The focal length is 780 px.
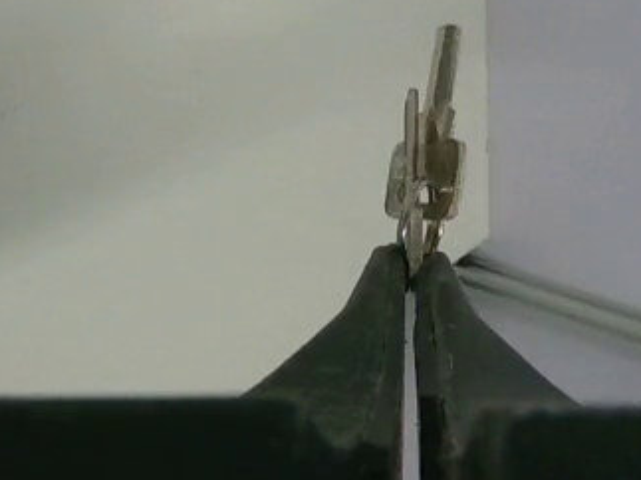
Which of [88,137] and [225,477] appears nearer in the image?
[225,477]

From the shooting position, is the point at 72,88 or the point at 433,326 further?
the point at 72,88

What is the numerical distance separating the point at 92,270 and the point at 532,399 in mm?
425

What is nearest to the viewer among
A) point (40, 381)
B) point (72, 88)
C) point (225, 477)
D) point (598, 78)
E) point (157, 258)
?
point (225, 477)

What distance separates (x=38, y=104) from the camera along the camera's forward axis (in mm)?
424

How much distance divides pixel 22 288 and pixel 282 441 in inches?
17.34

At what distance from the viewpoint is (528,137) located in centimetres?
72.9

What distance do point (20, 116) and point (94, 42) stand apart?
0.183 feet

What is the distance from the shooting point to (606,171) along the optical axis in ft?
2.23

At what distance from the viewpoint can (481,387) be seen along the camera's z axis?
8.2 cm

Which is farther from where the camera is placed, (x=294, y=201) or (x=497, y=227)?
(x=497, y=227)

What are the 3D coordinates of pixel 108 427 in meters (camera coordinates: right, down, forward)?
(-0.009, 0.008, 0.036)

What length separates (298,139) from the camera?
0.56 metres

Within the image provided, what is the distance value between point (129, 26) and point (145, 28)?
0.01 meters

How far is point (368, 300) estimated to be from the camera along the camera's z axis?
11.4cm

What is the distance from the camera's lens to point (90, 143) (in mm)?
451

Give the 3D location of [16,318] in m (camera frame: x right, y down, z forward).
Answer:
(-0.163, 0.041, 0.450)

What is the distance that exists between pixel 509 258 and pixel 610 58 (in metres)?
0.25

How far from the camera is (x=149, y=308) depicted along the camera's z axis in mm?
510

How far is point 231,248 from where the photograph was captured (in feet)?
1.78

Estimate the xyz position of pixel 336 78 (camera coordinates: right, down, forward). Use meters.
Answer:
(0.012, -0.119, 0.568)

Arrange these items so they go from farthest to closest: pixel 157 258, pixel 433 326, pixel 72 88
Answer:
pixel 157 258 → pixel 72 88 → pixel 433 326

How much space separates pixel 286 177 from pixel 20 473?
52.8 cm
